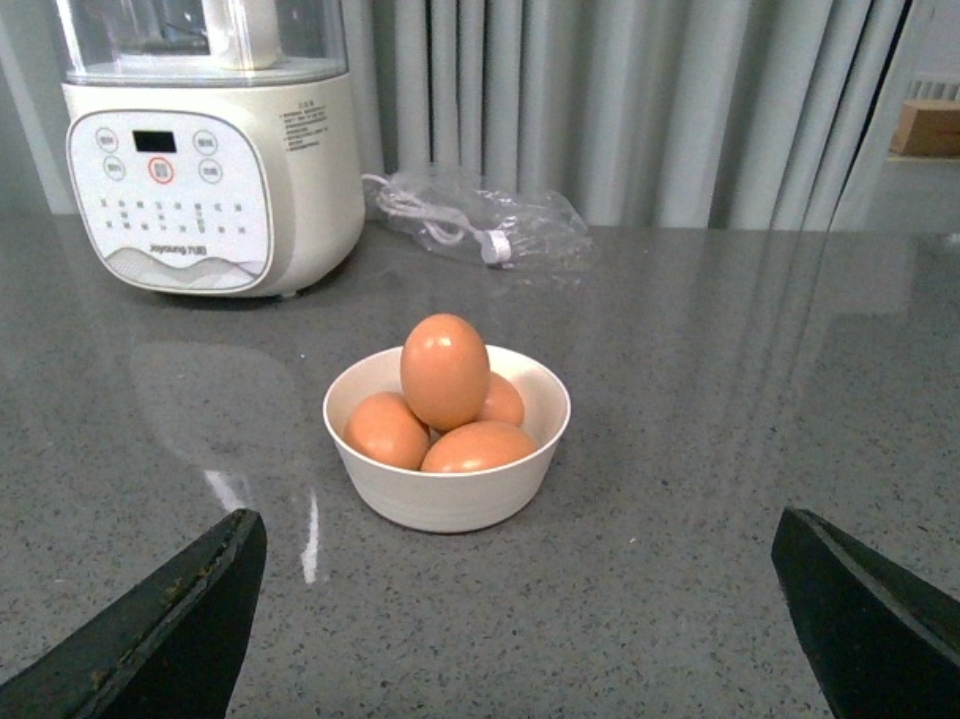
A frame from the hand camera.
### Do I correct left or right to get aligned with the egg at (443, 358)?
left

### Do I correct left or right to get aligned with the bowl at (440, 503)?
left

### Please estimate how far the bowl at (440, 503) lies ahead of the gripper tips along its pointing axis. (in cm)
13

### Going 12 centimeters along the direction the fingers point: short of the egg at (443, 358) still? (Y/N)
Y

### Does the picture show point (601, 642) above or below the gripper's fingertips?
below

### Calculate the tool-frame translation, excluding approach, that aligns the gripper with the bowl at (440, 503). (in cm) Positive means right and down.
(-2, 11)

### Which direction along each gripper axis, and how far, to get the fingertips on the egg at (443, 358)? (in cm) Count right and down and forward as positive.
(-1, 6, 17)

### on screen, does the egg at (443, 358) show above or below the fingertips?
above

